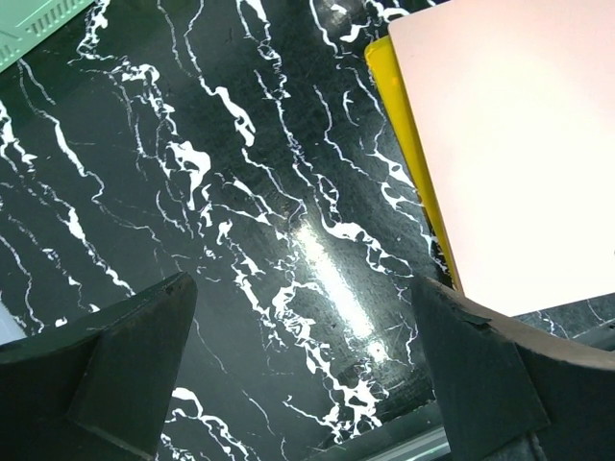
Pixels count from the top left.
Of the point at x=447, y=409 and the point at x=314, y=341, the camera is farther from the point at x=314, y=341.
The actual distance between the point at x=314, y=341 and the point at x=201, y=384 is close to 118 mm.
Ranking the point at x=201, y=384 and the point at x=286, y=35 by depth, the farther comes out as the point at x=201, y=384.
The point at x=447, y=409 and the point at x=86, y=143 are 336 mm apart.
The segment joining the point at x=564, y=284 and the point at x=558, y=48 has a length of 180 mm.
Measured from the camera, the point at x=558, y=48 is 271 mm away.
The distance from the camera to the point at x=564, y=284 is 298 mm.
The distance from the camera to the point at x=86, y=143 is 317 mm.
